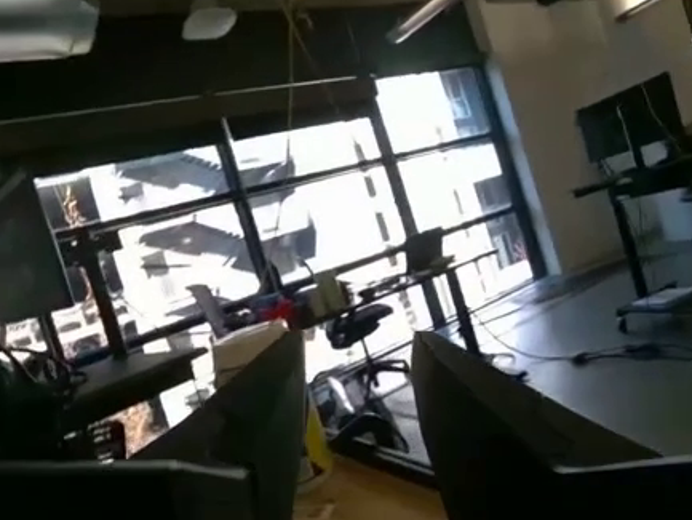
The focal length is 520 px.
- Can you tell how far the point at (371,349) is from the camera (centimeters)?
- 386.5 cm
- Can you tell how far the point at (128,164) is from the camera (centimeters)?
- 334.4 cm
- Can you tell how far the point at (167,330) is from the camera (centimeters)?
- 336.0 cm
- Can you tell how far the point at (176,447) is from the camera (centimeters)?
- 6.0 cm
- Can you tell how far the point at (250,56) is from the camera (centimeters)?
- 355.9 cm
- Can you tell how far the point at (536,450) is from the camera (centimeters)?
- 6.1 cm
